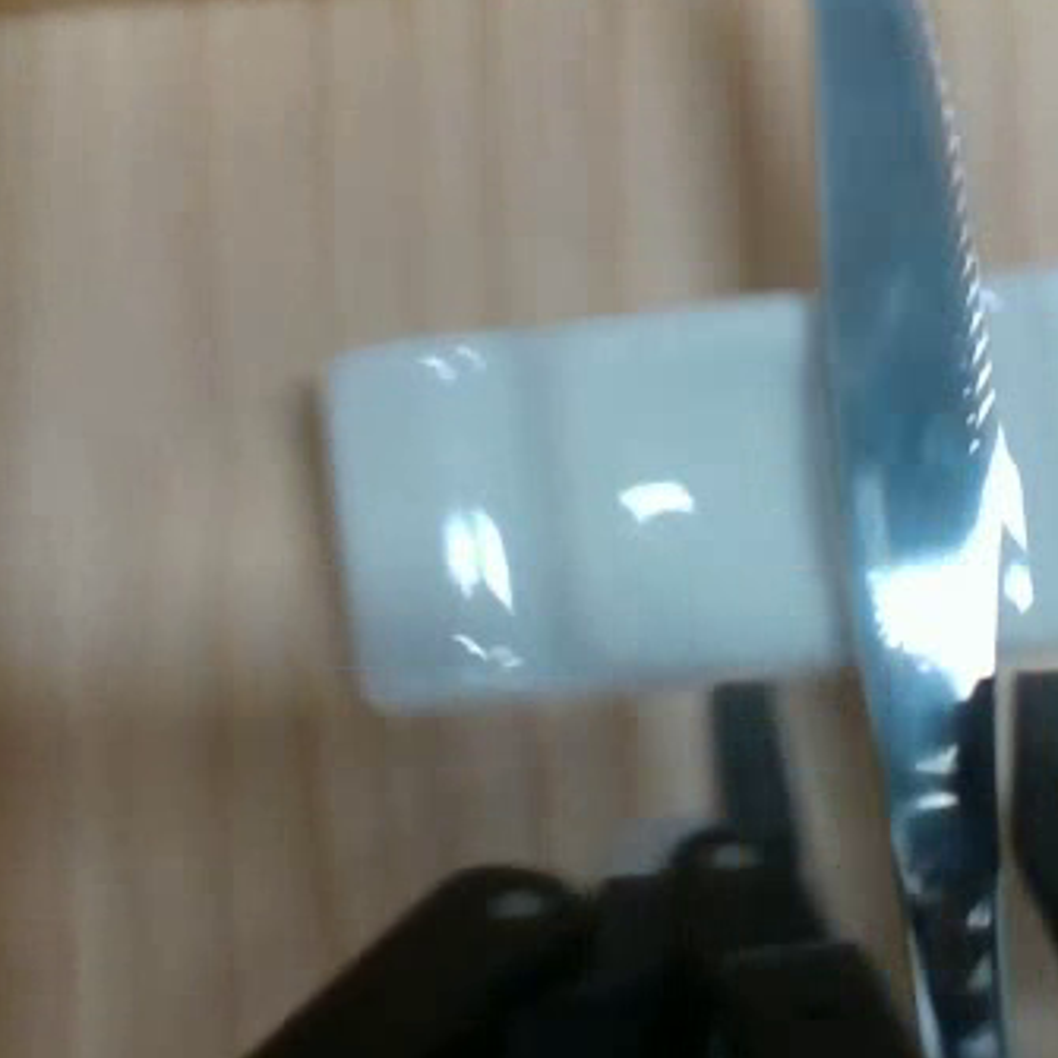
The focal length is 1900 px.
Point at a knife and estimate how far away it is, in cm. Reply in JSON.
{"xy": [904, 377], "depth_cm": 19.8}
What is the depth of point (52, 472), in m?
0.245
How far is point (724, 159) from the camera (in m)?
0.237
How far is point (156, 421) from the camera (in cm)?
24.4
